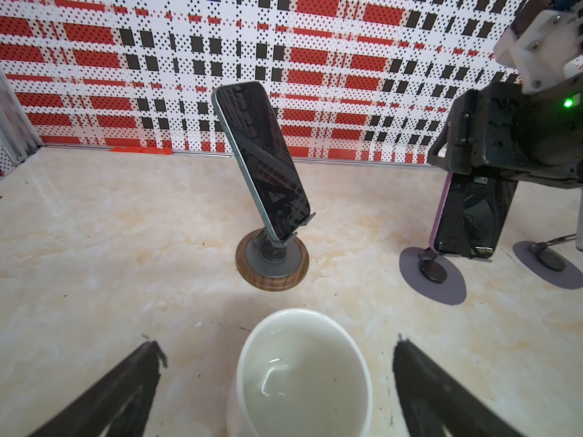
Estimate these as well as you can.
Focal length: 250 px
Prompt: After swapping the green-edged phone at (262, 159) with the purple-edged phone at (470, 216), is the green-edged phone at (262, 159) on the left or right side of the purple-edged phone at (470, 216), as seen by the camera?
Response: Right

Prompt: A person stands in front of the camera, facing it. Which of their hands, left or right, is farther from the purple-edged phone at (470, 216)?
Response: Right

